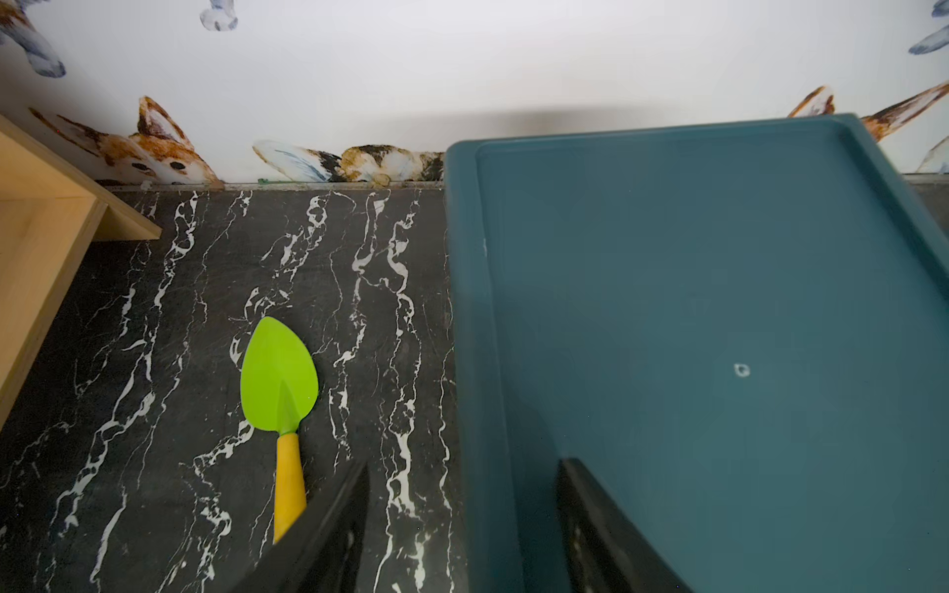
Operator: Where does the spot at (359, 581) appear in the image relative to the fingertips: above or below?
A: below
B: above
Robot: A
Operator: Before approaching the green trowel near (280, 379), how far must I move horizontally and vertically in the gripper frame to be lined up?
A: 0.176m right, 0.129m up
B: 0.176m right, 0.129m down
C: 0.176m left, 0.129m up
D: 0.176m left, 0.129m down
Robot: D
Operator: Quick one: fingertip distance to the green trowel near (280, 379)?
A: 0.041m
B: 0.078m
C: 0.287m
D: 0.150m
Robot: C
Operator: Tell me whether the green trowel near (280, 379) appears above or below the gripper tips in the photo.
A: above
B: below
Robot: A
